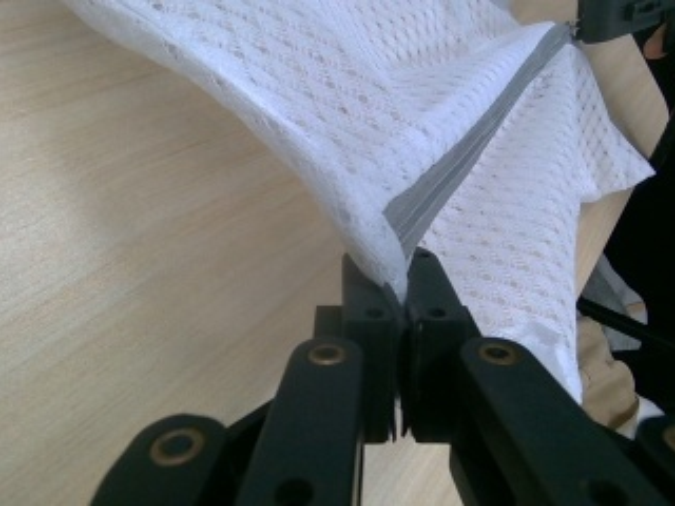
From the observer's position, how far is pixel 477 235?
0.654 feet

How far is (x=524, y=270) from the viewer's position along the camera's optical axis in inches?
7.69

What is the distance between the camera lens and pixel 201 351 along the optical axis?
13.3 centimetres

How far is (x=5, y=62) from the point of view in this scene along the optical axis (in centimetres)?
12.0

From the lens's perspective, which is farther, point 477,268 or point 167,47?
point 477,268

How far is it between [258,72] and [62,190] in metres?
0.07

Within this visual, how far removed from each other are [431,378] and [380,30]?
0.17 m

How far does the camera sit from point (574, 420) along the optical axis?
0.06 meters

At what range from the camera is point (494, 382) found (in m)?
0.06

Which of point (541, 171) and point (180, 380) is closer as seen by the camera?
point (180, 380)

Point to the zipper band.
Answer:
(444, 190)

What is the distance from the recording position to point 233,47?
0.496 feet

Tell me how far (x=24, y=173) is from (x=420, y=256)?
0.10m

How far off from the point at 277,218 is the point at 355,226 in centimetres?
7.0

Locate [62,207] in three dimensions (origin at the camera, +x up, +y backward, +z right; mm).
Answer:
(12, -120, -72)

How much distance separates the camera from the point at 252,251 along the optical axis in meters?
0.15

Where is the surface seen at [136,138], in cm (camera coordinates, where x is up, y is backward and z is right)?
(3.4, -13.6, -6.0)

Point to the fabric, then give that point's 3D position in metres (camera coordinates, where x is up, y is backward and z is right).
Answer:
(399, 285), at (-0.007, -0.093, 0.013)

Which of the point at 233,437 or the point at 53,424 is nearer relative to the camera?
the point at 233,437
